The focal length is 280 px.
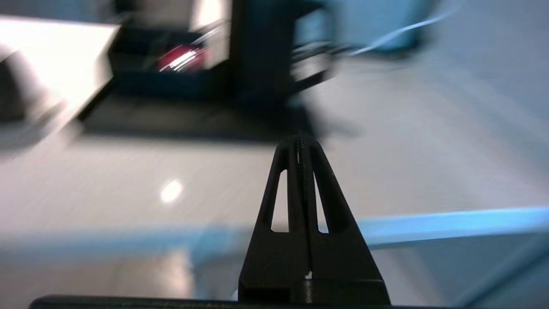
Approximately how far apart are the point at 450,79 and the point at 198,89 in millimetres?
546

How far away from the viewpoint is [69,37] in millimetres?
597

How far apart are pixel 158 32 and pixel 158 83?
0.334 ft

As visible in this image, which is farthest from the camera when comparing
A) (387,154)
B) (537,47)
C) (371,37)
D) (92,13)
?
(92,13)

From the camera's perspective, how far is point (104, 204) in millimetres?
291

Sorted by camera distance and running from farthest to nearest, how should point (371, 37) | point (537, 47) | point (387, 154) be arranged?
point (371, 37) → point (537, 47) → point (387, 154)

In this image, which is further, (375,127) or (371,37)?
(371,37)

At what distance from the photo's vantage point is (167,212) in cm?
29.1

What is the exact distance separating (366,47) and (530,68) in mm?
354

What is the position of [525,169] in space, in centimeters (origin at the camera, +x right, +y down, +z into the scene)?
(37.0, 2.2, 40.5)

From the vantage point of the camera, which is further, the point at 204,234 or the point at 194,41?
the point at 194,41

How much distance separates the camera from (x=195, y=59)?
468 mm

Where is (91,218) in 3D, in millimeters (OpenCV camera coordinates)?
(-185, 63, 277)

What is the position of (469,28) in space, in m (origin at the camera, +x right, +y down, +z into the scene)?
(0.416, -0.272, 0.588)

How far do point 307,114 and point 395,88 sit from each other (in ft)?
0.803

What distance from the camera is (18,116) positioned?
0.362m

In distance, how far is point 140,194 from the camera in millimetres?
306

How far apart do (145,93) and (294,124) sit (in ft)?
0.822

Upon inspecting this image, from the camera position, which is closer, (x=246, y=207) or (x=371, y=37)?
(x=246, y=207)

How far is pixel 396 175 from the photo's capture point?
0.369 meters

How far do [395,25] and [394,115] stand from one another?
0.367m

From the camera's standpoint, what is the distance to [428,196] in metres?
0.345

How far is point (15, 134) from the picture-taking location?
360mm
